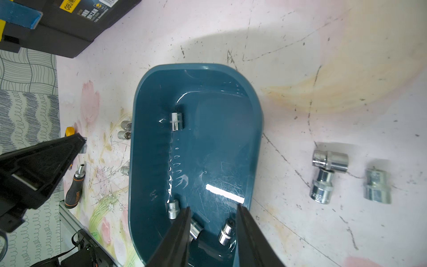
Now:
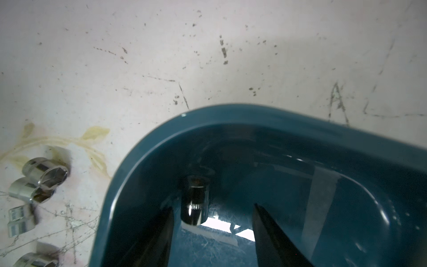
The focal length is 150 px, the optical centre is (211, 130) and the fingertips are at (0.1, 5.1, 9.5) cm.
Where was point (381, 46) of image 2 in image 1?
[245, 23]
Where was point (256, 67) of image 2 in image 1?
[195, 55]
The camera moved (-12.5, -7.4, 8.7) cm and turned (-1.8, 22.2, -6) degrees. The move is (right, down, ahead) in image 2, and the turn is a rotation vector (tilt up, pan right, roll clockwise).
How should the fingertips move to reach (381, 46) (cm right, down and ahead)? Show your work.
Match in image 1: (245, 23)
Lens distortion: small
With the camera's turn undone = (245, 23) rotated by (1.8, -22.2, 6) degrees = (198, 20)
Parallax in x = 198 - 381 = -183 px
Pixels from centre = 198 - 211 = -13 px
Depth = (focal length × move right - pixels from centre × move ahead) / parallax = (150 × (-12.5) - (-13) × 8.7) / (-183) = (-1875 - (-113.1)) / (-183) = -1761.9 / (-183) = 9.6 cm
Right of the camera ≈ 11.0 cm
Down from the camera ≈ -5.1 cm
Offset = (right, down, depth) - fingertips = (11.0, -5.1, 9.6) - (0.1, 5.1, 9.5) = (10.9, -10.2, 0.1) cm
Between the fingers? no
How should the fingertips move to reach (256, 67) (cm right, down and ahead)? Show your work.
Match in image 1: (195, 55)
Lens distortion: small
With the camera's turn undone = (195, 55) rotated by (1.8, -22.2, 6) degrees = (139, 35)
Parallax in x = 139 - 256 = -117 px
Pixels from centre = 139 - 211 = -72 px
Depth = (focal length × move right - pixels from centre × move ahead) / parallax = (150 × (-12.5) - (-72) × 8.7) / (-117) = (-1875 - (-626.4)) / (-117) = -1248.6 / (-117) = 10.7 cm
Right of the camera ≈ 3.2 cm
Down from the camera ≈ -4.2 cm
Offset = (right, down, depth) - fingertips = (3.2, -4.2, 10.7) - (0.1, 5.1, 9.5) = (3.1, -9.3, 1.2) cm
Between the fingers? no
